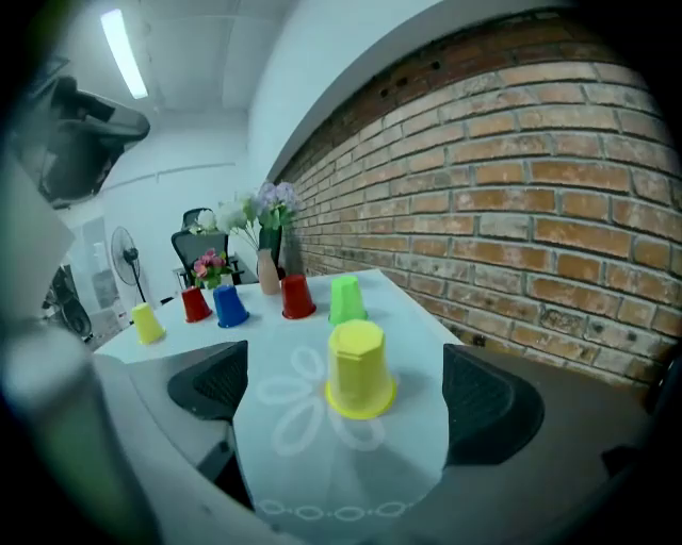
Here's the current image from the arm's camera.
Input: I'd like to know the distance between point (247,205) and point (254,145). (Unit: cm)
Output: 201.3
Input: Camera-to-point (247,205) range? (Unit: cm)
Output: 32.3
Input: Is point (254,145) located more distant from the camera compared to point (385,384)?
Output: yes
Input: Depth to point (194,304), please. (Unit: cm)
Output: 30.0
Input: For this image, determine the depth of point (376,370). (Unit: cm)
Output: 11.3
